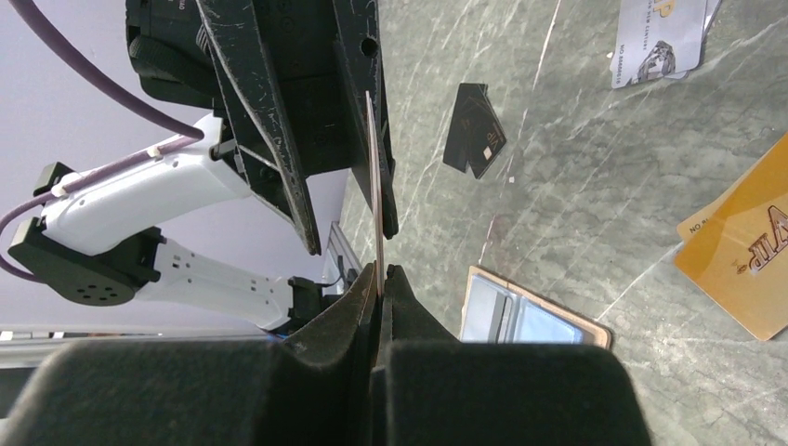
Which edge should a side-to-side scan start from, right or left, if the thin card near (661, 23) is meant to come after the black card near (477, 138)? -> Left.
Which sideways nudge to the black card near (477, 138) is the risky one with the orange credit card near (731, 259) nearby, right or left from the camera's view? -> Right.
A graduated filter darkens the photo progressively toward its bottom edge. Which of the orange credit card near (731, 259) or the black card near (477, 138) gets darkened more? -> The orange credit card.
